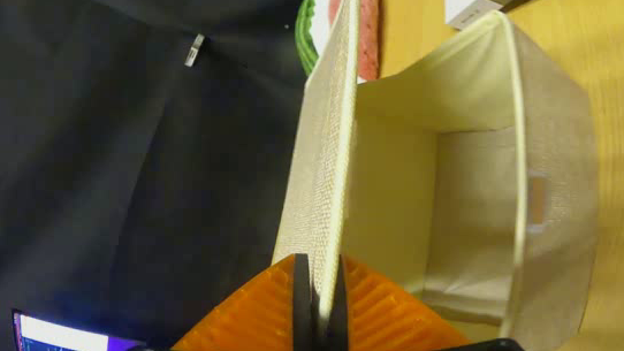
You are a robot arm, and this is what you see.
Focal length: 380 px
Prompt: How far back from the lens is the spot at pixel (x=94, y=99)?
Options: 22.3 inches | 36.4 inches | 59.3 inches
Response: 36.4 inches

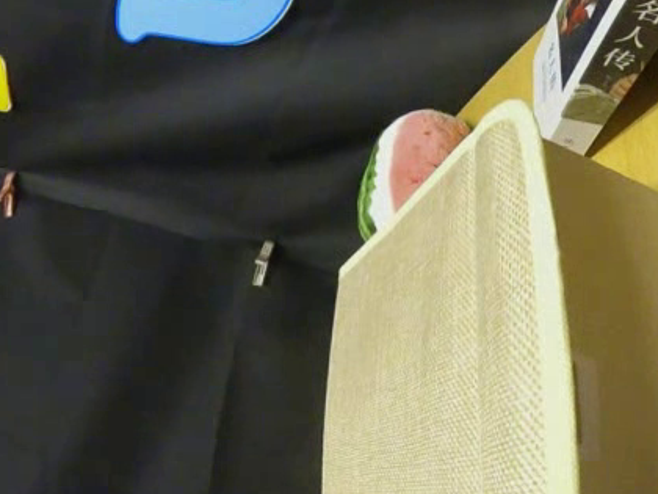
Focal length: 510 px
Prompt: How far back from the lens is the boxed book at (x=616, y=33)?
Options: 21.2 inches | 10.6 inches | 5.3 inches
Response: 10.6 inches

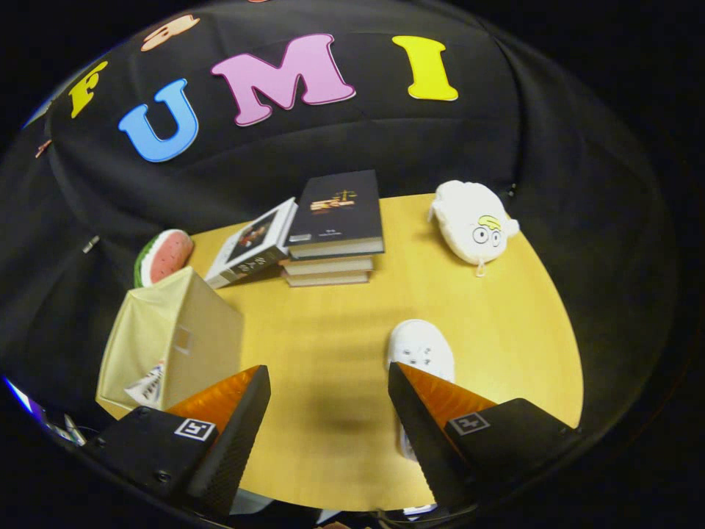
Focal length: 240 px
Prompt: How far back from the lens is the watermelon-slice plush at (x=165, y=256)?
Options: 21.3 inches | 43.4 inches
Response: 21.3 inches

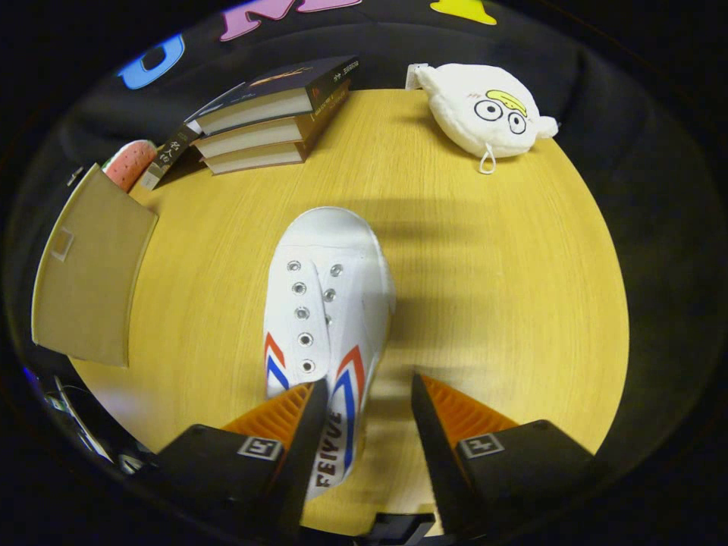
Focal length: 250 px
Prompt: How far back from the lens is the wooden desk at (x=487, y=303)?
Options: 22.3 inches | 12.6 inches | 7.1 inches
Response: 7.1 inches

